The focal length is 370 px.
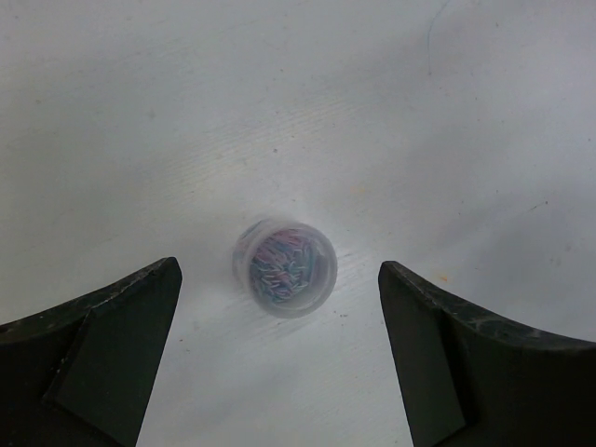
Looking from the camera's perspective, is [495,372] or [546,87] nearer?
[495,372]

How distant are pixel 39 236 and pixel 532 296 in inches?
15.57

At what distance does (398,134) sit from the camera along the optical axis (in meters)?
0.290

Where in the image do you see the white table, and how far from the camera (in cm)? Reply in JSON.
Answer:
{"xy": [448, 112], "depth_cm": 29.9}

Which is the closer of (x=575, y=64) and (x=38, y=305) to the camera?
(x=38, y=305)

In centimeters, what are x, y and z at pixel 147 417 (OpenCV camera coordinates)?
(-10.2, 13.5, 25.7)

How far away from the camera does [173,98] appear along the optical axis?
0.828 feet

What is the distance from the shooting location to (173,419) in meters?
0.261

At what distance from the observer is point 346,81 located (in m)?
0.279

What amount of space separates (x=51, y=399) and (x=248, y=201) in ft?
0.663

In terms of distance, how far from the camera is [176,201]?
0.256 m

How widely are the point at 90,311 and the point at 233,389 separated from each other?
0.675ft

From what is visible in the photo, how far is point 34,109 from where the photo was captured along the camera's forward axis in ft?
0.768

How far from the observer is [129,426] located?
0.353ft

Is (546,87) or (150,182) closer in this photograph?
(150,182)

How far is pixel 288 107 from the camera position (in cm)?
27.0

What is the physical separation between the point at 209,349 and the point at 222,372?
0.066 ft

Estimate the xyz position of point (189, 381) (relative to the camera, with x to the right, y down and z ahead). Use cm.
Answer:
(-7.3, 11.1, 26.2)
